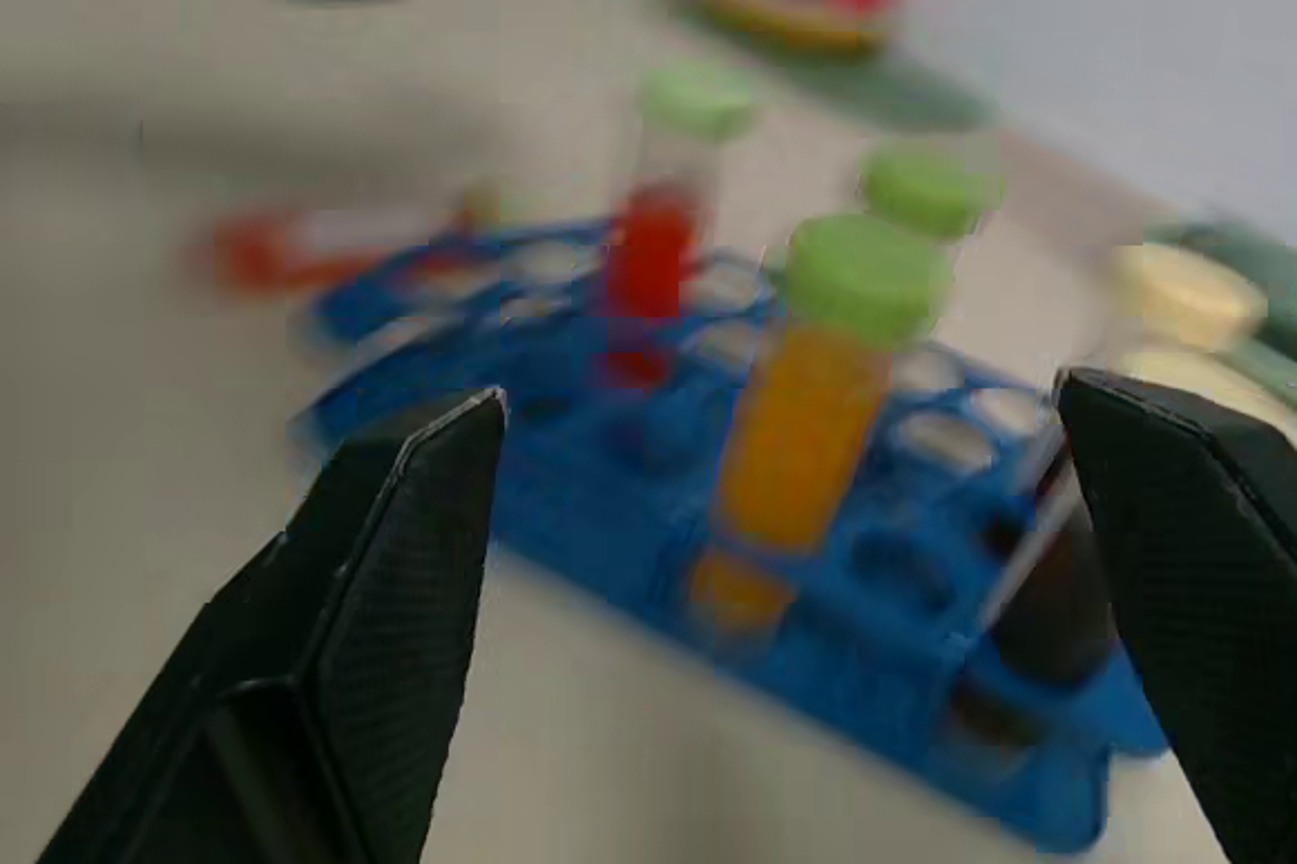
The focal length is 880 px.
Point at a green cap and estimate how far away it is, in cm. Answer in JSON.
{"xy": [871, 280], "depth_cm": 17.3}
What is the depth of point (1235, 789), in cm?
6.9
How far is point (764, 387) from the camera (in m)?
0.192
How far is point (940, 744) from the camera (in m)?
0.212
